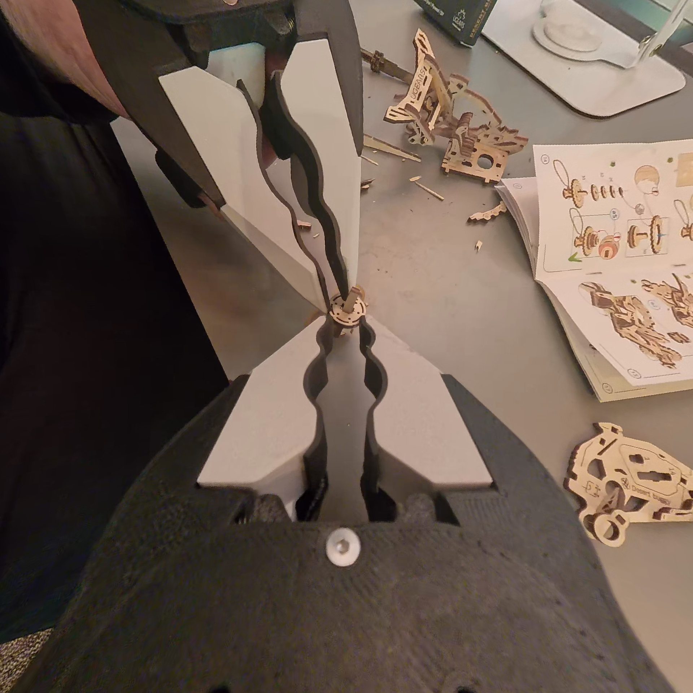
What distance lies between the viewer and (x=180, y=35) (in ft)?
0.327

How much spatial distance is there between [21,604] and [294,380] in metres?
0.220

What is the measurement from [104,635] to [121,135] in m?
0.309

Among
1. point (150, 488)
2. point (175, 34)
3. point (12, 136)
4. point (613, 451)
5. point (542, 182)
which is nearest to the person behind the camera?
point (150, 488)

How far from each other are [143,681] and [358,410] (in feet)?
0.421

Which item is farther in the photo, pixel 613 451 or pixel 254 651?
pixel 613 451

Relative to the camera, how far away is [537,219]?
8.11 inches

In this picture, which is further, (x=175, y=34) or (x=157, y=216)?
(x=157, y=216)

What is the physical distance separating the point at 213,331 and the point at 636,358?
0.241 m

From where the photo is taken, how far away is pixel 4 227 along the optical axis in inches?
7.50

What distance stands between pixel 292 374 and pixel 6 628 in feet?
0.797

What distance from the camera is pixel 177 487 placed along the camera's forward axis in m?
0.062

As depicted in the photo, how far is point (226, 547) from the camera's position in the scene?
0.161 feet

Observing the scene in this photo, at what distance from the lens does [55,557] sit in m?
0.161

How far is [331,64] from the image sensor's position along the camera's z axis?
4.52 inches

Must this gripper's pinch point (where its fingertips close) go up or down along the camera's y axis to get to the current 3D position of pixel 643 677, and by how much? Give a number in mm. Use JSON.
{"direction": "down", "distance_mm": 60}

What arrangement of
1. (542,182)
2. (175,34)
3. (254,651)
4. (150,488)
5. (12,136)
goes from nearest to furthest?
(254,651)
(150,488)
(175,34)
(542,182)
(12,136)

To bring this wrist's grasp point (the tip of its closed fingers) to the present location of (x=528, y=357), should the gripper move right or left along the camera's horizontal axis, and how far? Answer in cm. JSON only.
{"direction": "right", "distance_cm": 11.2}

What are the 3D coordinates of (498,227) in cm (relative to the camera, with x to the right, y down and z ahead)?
(11.5, -8.9, 21.9)

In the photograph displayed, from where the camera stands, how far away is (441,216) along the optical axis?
220 millimetres

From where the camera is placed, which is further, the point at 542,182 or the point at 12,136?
the point at 12,136

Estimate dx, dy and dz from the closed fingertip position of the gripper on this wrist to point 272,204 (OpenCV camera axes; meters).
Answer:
(-0.031, -0.043, -0.034)

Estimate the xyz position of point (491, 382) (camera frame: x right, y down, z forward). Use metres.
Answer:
(0.086, 0.021, 0.172)

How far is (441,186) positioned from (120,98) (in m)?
0.209

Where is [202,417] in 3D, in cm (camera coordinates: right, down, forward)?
(-3.9, 1.9, 7.9)

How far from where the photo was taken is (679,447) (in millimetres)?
166

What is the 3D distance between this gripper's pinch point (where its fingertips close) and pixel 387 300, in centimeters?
4.7
